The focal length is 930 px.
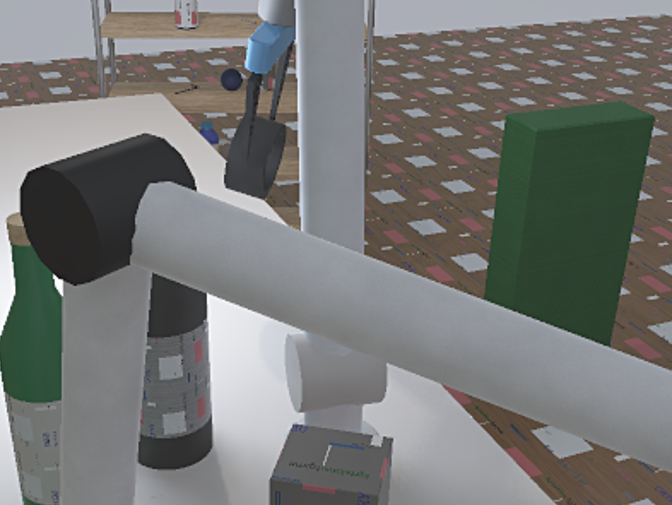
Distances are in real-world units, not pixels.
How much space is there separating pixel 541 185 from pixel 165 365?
4.032 ft

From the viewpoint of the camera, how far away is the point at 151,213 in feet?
1.390

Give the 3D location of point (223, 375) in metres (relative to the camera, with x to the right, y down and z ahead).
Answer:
(-0.133, 0.145, 1.092)

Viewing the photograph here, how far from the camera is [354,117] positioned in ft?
2.640

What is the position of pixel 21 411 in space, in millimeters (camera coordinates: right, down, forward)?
(-266, 134, 780)

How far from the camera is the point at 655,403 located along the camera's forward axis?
1.320 ft

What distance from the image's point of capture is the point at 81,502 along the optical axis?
52.3cm

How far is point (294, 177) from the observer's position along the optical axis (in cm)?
241.4

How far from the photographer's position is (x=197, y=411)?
0.920m

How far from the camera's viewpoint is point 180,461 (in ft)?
3.052

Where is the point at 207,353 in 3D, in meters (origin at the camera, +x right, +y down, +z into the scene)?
(-0.127, 0.099, 0.916)

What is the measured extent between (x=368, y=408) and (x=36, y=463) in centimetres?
38.2

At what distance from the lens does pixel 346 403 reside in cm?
87.6

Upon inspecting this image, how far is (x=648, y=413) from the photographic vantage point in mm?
401
